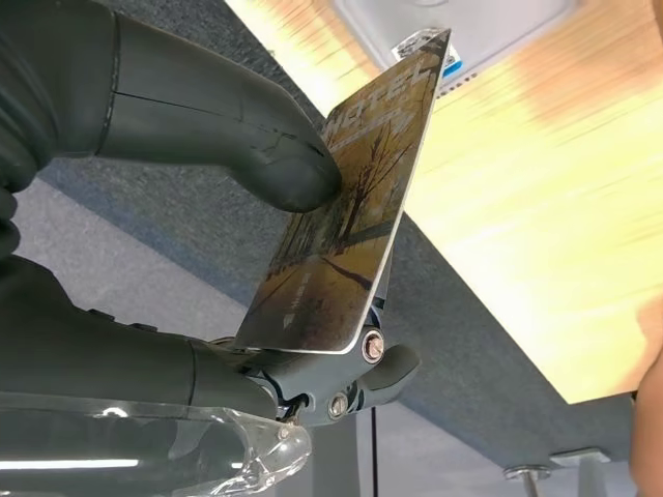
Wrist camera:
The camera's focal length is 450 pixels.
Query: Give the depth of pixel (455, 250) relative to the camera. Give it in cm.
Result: 33.5 cm
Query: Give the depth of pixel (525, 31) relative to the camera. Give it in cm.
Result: 18.6 cm
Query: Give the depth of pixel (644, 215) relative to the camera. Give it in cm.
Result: 30.6 cm
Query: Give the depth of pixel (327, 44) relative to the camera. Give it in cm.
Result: 22.0 cm
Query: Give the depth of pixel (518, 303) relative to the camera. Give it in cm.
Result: 38.5 cm
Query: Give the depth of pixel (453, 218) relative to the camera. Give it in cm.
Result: 31.0 cm
